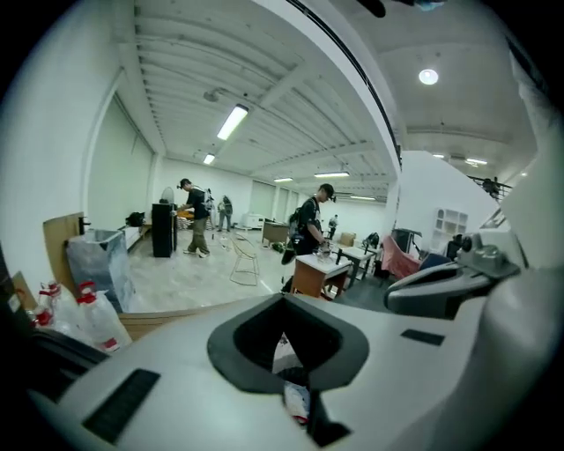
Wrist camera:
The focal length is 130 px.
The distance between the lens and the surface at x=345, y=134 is 2172 millimeters.
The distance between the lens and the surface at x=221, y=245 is 3758 millimeters.
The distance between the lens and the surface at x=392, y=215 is 3286 millimeters.
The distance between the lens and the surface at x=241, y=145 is 3526 millimeters.
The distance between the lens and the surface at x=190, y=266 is 2199 millimeters.
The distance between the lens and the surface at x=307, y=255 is 1553 millimeters.
